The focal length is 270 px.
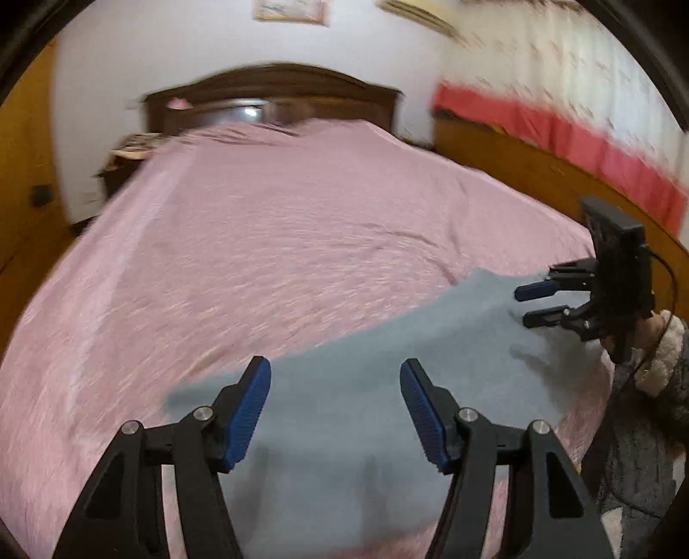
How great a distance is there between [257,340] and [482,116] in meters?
2.539

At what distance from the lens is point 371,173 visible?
736 millimetres

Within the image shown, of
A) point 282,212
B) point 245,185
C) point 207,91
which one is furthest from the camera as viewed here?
point 207,91

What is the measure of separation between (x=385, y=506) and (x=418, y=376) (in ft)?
0.370

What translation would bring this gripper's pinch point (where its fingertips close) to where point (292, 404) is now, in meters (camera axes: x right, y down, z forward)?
(-0.030, 0.051, 0.056)

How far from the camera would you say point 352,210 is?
1.585ft

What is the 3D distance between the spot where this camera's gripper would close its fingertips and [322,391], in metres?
0.080

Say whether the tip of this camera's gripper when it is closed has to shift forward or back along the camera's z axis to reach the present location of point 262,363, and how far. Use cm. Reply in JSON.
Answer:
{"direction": "back", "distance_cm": 2.3}

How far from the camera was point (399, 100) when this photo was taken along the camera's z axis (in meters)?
1.863

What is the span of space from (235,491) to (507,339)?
28.6cm

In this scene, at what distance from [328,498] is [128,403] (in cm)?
18.0

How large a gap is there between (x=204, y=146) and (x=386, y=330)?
141.9cm

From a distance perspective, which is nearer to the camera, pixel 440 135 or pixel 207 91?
pixel 207 91

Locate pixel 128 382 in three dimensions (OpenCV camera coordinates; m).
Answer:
(-0.185, 0.082, 0.177)

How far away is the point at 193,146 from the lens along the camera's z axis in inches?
45.16

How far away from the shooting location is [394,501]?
0.131 metres

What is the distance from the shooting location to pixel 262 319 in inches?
9.97

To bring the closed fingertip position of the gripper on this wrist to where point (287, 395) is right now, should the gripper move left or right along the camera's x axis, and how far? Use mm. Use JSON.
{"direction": "left", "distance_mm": 34}

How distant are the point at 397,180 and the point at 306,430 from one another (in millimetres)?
705

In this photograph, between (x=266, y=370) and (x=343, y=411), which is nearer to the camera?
(x=266, y=370)

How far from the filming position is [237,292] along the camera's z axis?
11.09 inches

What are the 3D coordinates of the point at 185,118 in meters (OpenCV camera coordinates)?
(-1.036, -1.244, 1.350)

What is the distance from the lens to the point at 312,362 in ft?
0.716

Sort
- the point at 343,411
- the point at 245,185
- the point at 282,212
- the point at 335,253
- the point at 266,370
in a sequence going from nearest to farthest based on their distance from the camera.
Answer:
the point at 266,370
the point at 343,411
the point at 335,253
the point at 282,212
the point at 245,185

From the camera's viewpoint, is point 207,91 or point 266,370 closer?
point 266,370

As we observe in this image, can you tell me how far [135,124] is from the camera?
1232 mm

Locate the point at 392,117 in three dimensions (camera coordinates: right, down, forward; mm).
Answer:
(539, -1553, 1911)
